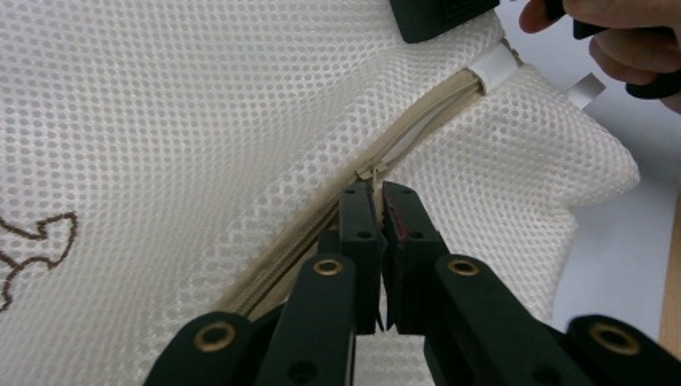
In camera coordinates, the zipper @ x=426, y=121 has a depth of 14.7cm.
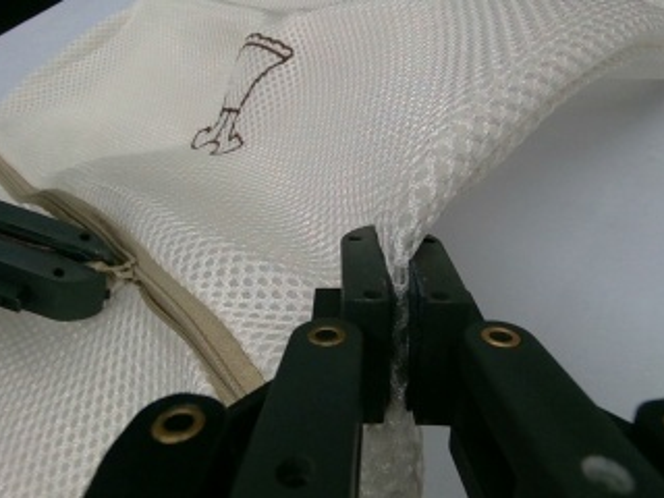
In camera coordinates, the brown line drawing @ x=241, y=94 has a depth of 25.4cm.
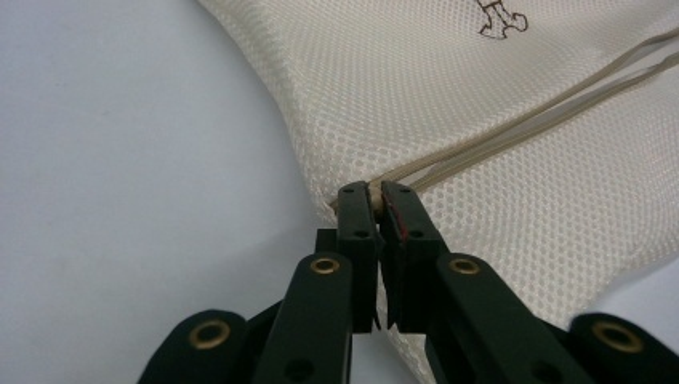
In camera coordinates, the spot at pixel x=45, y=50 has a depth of 19.1cm.
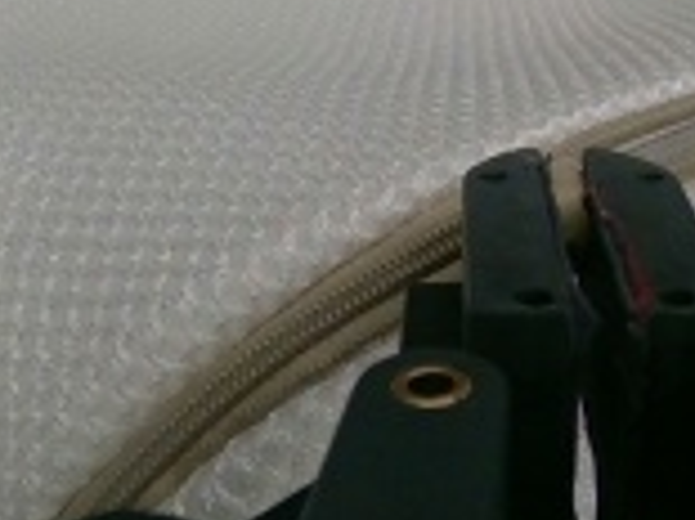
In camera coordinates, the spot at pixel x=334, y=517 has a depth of 6.2cm.
